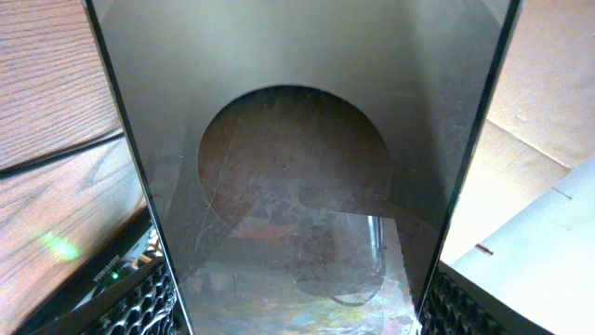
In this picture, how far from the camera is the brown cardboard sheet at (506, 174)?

767 mm

